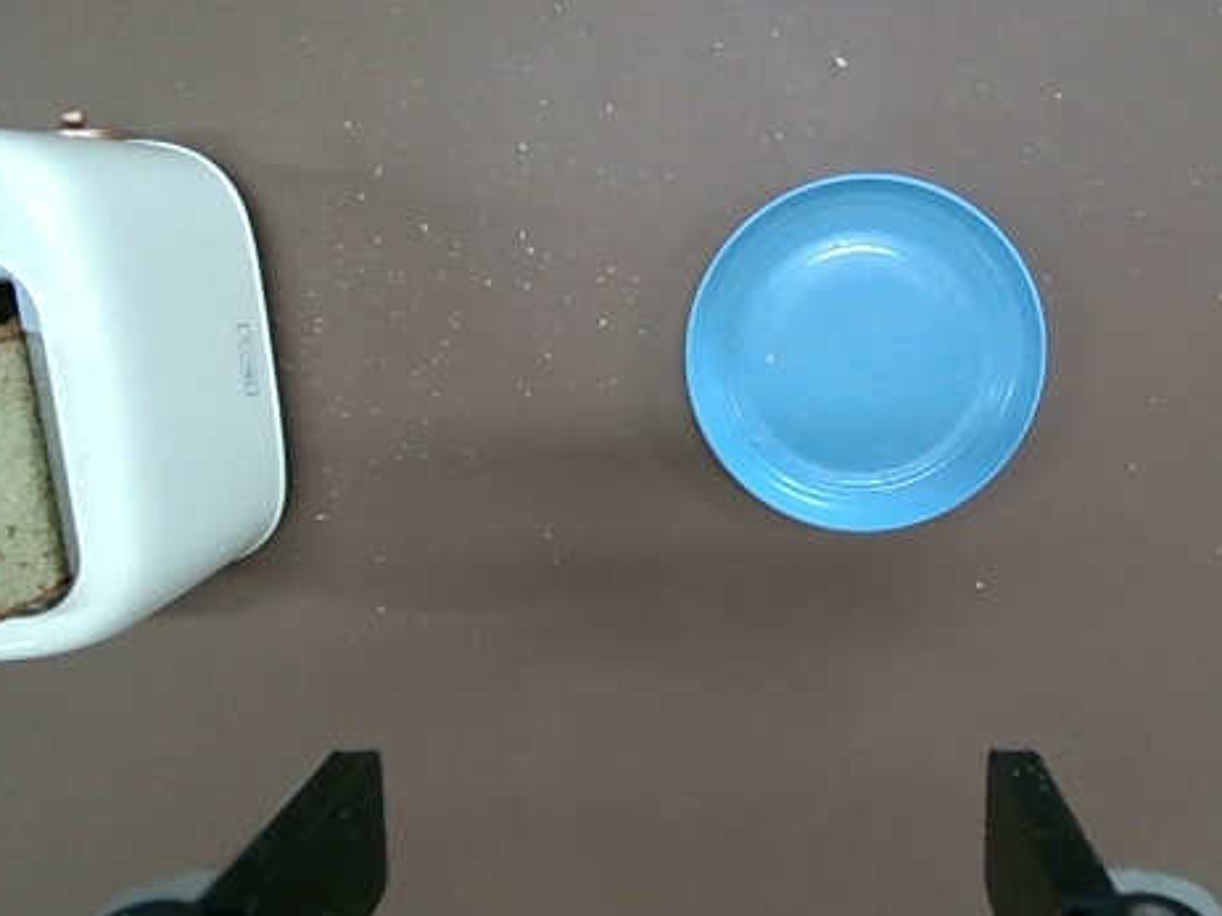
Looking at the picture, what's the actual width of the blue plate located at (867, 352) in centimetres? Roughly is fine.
20 cm

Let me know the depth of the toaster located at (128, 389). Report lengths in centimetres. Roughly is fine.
42 cm

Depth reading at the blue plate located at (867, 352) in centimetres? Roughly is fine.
57 cm

